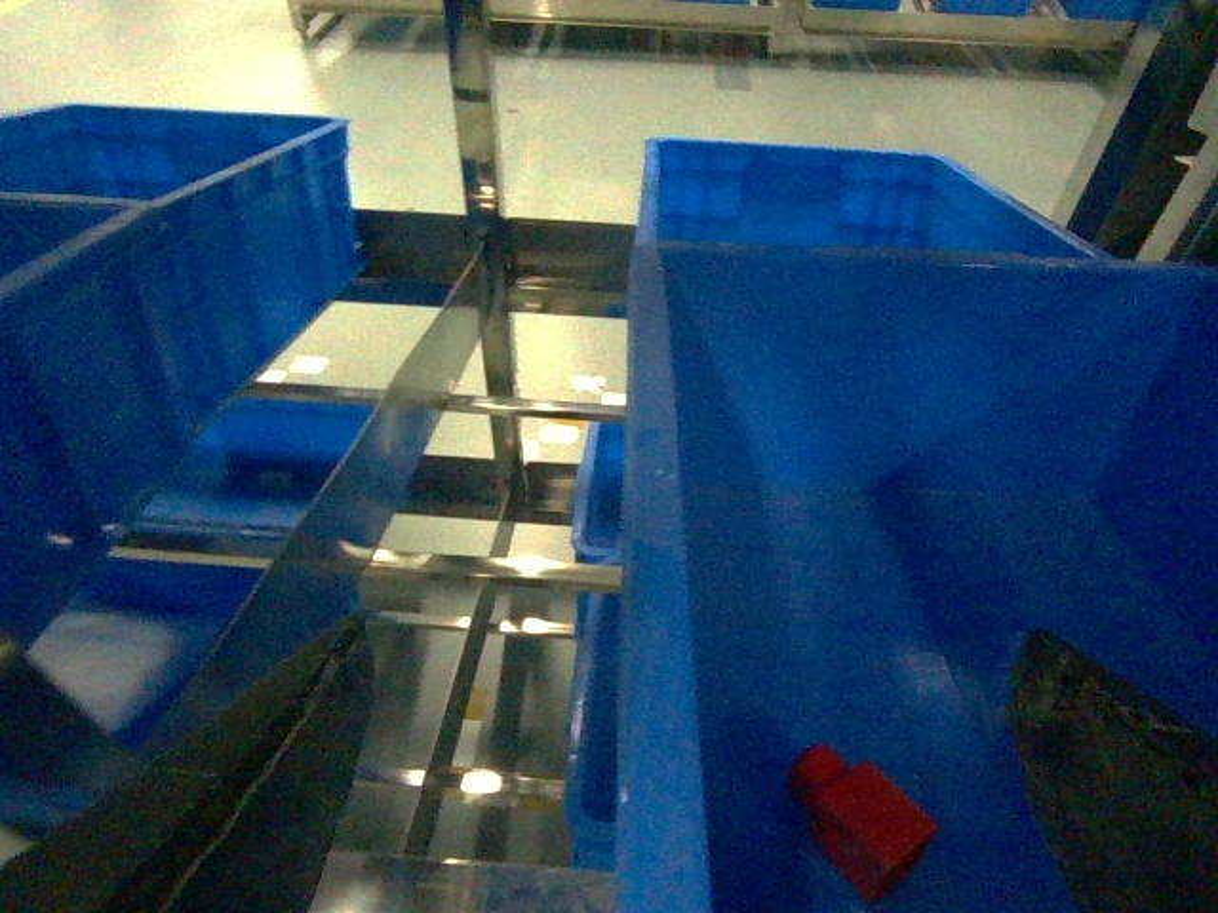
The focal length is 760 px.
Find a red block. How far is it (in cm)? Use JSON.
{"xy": [863, 816], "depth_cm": 30.1}
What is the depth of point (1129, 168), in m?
0.77
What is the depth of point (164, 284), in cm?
50.5
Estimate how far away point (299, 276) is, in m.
0.73
